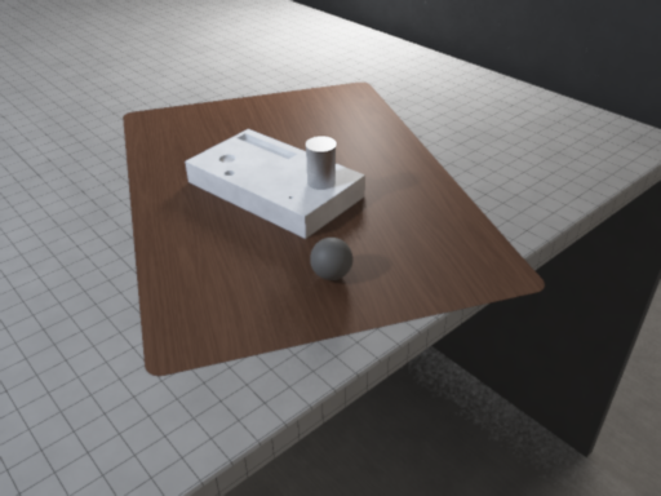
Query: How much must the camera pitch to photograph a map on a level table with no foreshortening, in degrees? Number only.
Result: 53
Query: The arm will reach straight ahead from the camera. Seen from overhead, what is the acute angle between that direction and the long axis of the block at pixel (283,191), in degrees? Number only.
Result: 50
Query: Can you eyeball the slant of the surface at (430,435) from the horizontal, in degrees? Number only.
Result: 0
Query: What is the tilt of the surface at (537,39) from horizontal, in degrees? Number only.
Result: 90
